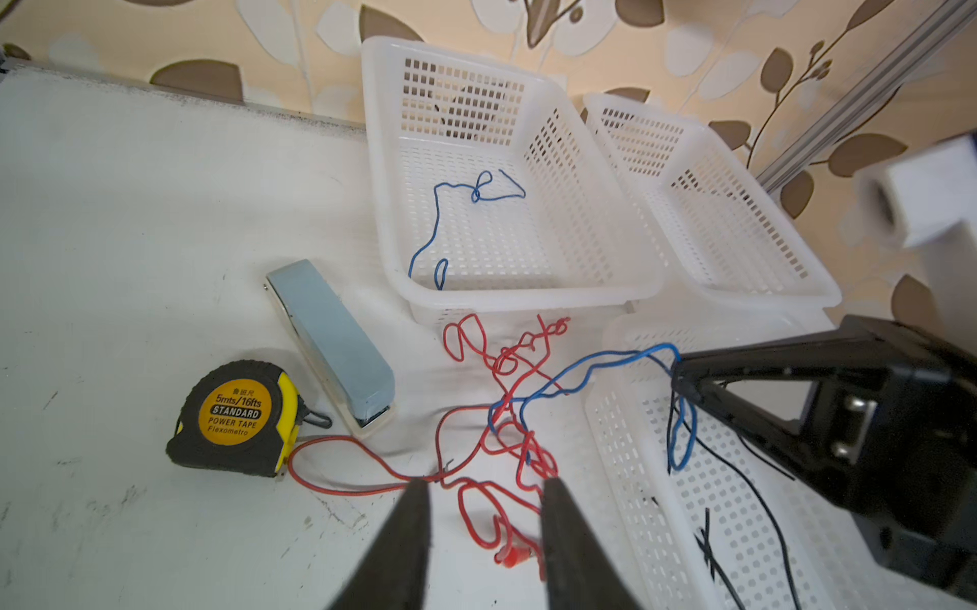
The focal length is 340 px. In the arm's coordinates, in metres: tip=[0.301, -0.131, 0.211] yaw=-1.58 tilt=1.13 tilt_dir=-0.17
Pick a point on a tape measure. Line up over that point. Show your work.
Tape measure: pixel (242, 414)
Going straight down, the gripper lands at: (395, 548)
Error right in the picture: about -0.116 m
Error up in the picture: about 0.068 m
Picture right, in the arm's axes = (cos(yaw), sin(yaw)) = (cos(-1.58), sin(-1.58)) = (-0.009, -1.000)
Picture up, in the arm's axes = (-sin(yaw), cos(yaw)) = (1.000, -0.009)
Move = error right * picture right + error up * picture up = -0.116 * (-0.009, -1.000) + 0.068 * (1.000, -0.009) = (0.069, 0.115) m
Target = tip + move = (0.301, -0.131) + (0.069, 0.115) = (0.370, -0.016) m
Length of the move = sqrt(0.069^2 + 0.115^2) = 0.134 m
Already lined up (within 0.02 m)? 0.134 >= 0.02, so no
